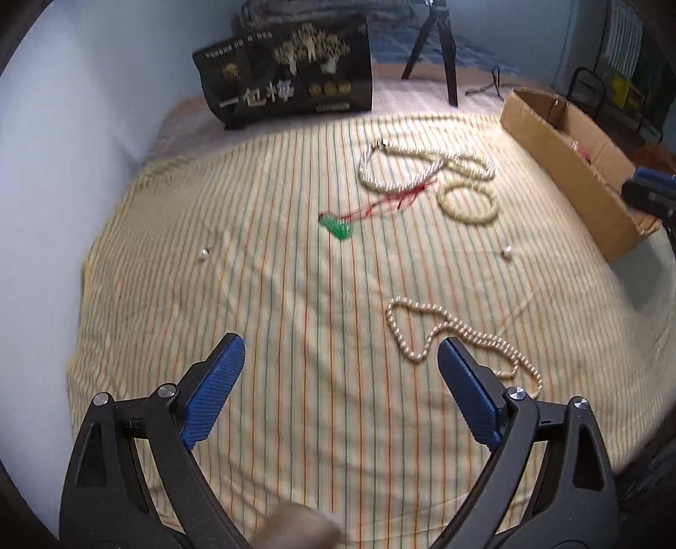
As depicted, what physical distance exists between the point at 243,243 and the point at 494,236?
0.735 ft

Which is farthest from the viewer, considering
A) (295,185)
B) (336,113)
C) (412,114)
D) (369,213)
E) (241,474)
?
(336,113)

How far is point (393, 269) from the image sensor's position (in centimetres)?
19.8

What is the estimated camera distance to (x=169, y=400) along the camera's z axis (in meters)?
0.059

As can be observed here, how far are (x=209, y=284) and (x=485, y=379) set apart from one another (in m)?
0.209

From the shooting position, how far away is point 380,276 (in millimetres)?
197

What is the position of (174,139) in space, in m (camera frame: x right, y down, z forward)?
(-0.290, -0.224, 0.354)

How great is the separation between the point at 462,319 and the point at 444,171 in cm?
15.8

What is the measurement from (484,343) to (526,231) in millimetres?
124

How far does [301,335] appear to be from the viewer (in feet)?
0.589

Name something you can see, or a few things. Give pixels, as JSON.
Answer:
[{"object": "thin pearl strand", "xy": [456, 327]}]

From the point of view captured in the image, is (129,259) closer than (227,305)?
No

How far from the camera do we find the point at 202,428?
0.205ft

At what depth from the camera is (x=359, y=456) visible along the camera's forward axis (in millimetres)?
136

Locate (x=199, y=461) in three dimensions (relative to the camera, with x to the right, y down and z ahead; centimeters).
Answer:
(-10.5, 14.7, 13.3)

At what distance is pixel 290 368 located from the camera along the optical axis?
6.65 inches

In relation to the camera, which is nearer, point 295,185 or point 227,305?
point 227,305

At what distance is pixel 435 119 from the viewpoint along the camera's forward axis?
0.959ft
